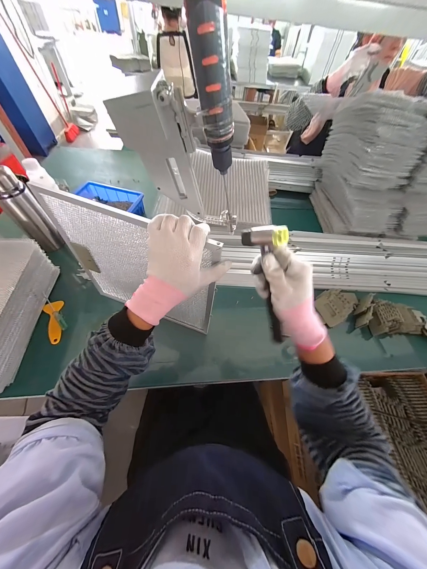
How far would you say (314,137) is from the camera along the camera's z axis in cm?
111.3

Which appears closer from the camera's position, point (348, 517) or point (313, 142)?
point (348, 517)

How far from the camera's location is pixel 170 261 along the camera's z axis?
265 mm

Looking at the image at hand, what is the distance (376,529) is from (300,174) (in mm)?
1073

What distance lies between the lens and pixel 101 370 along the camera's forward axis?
26.9cm

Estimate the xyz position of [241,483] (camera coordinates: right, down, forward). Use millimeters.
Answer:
(32, 227, 222)

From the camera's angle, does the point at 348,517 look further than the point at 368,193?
No

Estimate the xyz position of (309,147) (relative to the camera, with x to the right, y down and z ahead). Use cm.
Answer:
(58.0, -83.2, 117.8)

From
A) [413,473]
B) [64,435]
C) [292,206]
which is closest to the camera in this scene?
[64,435]

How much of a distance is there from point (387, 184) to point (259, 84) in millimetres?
2276

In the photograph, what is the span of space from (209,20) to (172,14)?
2.42 m

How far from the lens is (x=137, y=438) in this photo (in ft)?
1.75

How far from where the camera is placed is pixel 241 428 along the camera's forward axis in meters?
0.58

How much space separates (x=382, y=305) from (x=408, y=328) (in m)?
0.08

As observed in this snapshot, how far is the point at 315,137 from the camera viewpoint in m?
1.11

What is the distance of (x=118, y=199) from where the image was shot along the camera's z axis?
786mm

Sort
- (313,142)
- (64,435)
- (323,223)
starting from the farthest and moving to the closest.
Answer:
(313,142)
(323,223)
(64,435)

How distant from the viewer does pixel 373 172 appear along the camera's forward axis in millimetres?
621

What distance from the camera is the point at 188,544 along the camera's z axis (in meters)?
0.18

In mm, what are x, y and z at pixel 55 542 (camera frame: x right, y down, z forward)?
(-141, 230, 173)

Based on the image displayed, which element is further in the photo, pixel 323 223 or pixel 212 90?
pixel 323 223

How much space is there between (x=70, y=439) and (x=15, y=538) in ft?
0.25

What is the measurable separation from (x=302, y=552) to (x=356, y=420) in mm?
173
